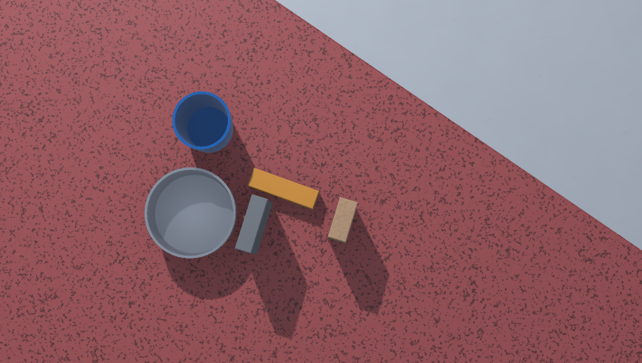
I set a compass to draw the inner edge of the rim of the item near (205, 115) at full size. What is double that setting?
0.05 metres
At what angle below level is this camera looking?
85 degrees
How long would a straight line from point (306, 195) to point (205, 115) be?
0.13 metres
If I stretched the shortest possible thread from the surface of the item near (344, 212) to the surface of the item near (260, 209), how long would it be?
0.06 metres
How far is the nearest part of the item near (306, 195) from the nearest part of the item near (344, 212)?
0.02 metres
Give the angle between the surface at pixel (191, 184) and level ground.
0 degrees
